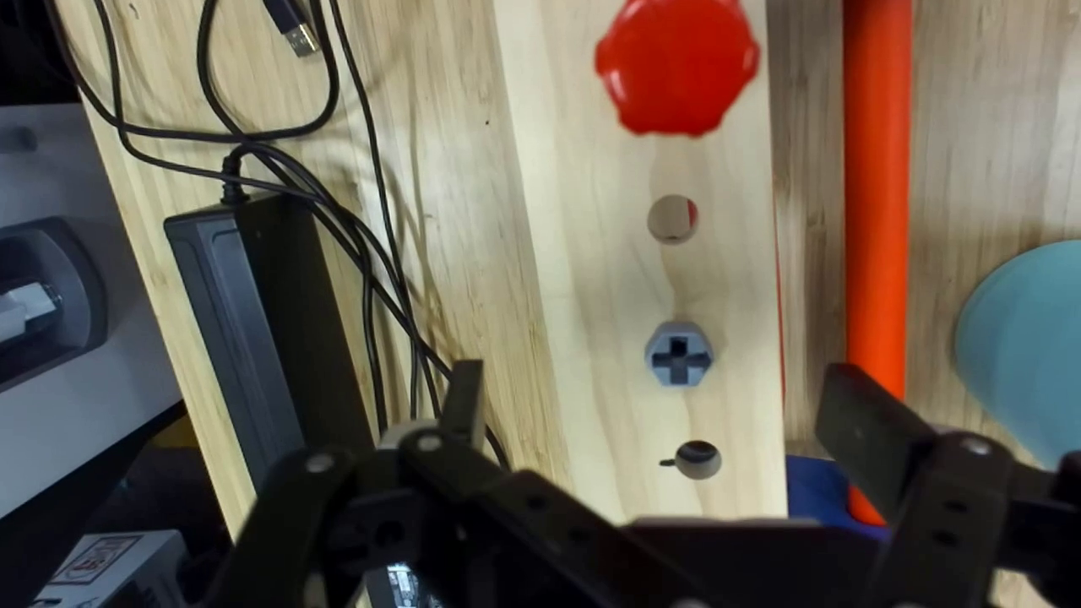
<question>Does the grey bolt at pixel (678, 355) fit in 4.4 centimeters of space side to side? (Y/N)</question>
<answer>Y</answer>
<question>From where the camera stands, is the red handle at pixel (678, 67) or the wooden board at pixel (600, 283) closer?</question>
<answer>Looks like the red handle.</answer>
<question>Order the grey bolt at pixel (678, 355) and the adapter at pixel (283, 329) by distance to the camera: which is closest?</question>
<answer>The grey bolt sits closer.</answer>
